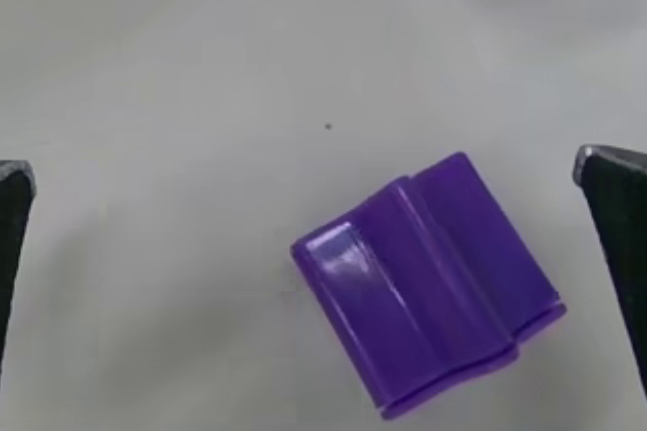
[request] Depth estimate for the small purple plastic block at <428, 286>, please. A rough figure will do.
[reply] 0.12 m.
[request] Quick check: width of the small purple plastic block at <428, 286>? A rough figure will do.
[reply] 0.03 m.
